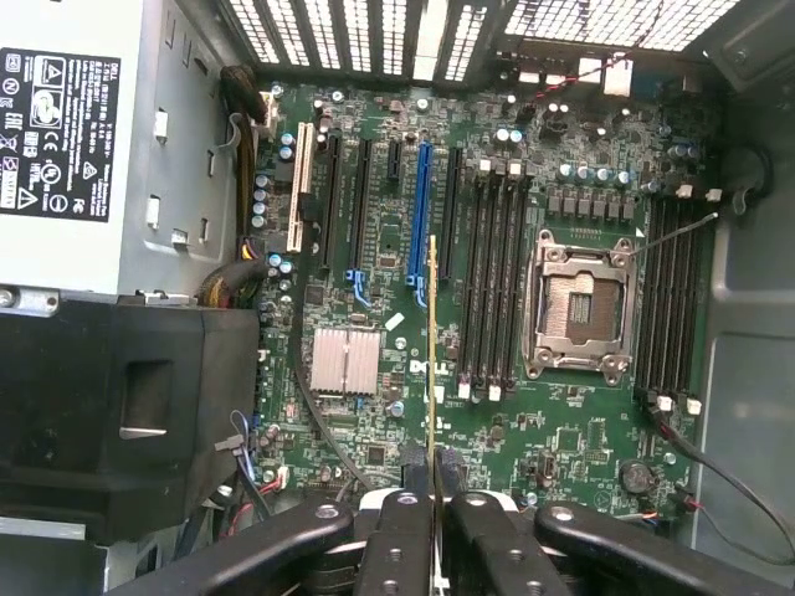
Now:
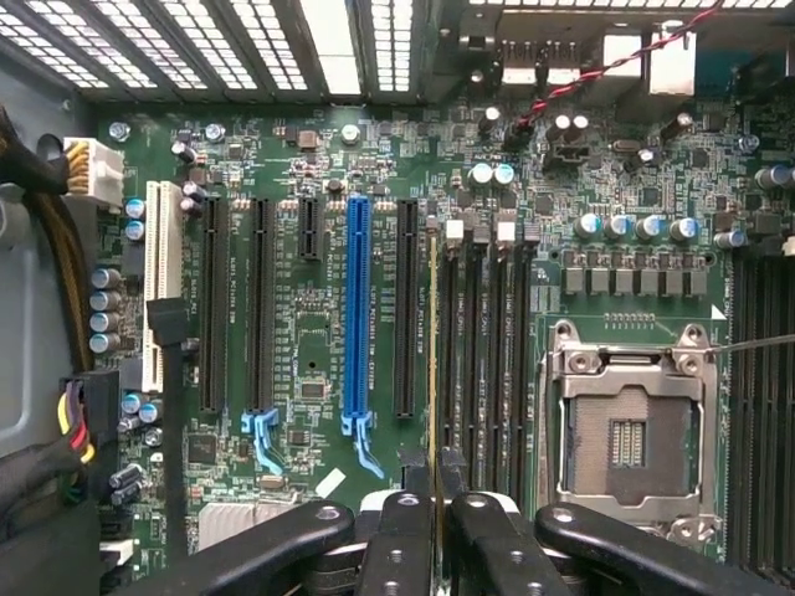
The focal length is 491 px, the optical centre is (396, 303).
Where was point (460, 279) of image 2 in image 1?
[484, 200]
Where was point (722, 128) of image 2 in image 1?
[649, 120]
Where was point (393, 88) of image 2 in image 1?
[453, 79]
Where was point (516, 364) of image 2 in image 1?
[514, 254]
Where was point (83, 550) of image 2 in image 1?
[254, 336]
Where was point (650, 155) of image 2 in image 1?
[603, 131]
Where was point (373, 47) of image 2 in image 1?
[449, 54]
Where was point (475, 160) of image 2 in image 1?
[498, 127]
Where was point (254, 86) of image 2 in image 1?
[369, 70]
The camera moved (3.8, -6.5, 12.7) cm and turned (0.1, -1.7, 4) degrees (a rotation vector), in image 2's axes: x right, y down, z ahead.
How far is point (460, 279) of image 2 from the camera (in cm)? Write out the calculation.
In image 1: (484, 200)
Lens distortion: small
With the camera's turn undone = (484, 200) rotated by (-0.1, 1.7, -4) degrees = (492, 194)
Disparity in y = 194 - 279 = -85 px
Pixels from centre = 194 - 303 = -109 px
Depth = (focal length * move down - pixels from centre * move ahead) / disparity = (491 * (-6.5) - (-109) * 12.7) / (-85) = (-3191.5 - (-1384.3)) / (-85) = -1807.2 / (-85) = 21.3 cm
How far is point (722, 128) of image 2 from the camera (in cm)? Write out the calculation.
In image 1: (649, 120)
Lens distortion: small
With the camera's turn undone = (649, 120) rotated by (-0.1, 1.7, -4) degrees = (654, 100)
Disparity in x = 654 - 722 = -68 px
Pixels from centre = 654 - 396 = 258 px
Depth = (focal length * move right - pixels from centre * move ahead) / disparity = (491 * 3.8 - 258 * 12.7) / (-68) = (1865.8 - 3276.6) / (-68) = -1410.8 / (-68) = 20.7 cm
